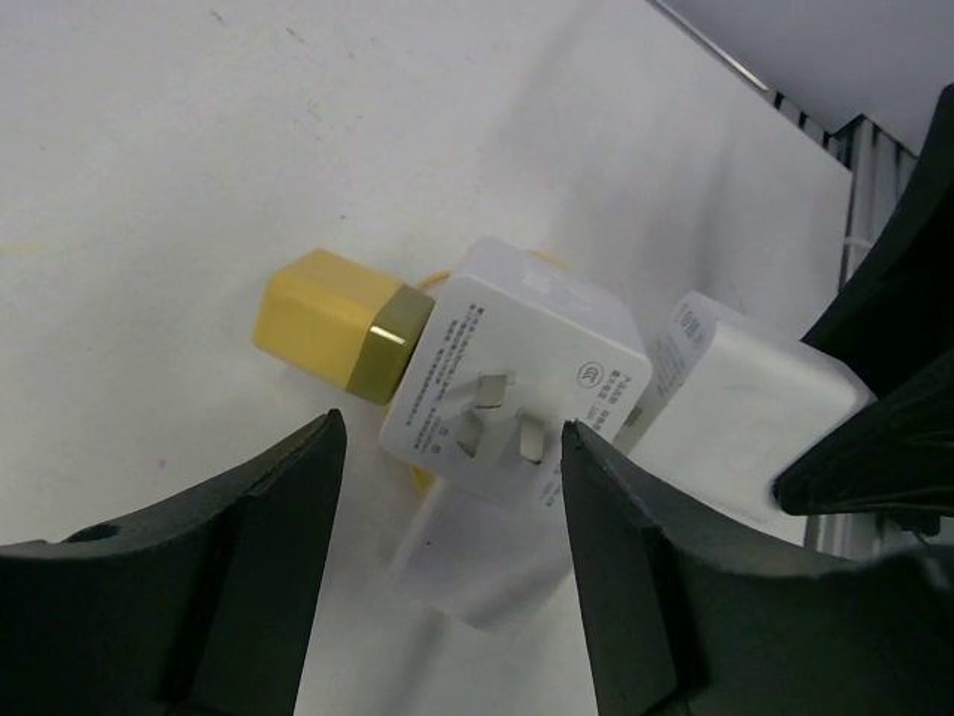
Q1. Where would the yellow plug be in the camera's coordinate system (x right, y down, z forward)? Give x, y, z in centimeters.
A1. (-3.7, -1.2, 16.1)

